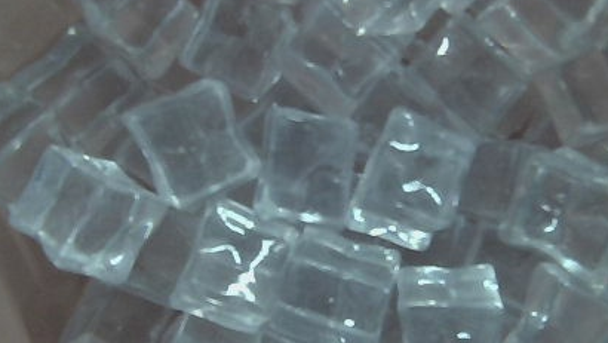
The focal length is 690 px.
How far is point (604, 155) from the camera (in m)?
0.15
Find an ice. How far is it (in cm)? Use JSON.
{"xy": [405, 196], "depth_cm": 14.9}
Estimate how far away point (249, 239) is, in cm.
15.3
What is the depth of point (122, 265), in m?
0.15
